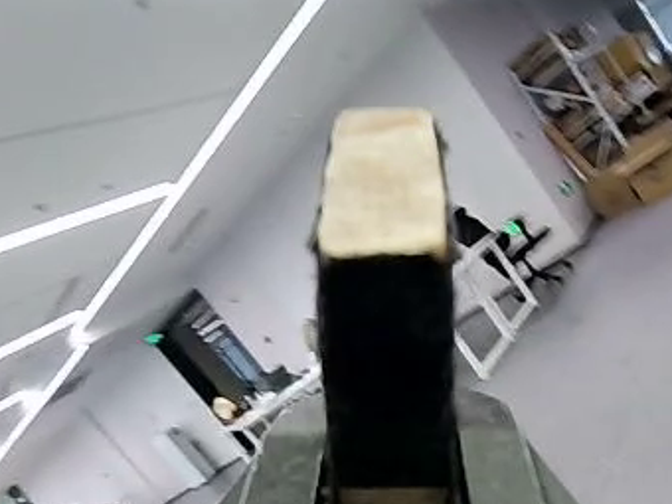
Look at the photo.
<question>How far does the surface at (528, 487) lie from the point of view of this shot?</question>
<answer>About 6.2 cm.</answer>
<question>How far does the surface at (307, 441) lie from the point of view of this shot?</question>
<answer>About 7.2 cm.</answer>
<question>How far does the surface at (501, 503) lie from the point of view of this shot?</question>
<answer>About 6.0 cm.</answer>
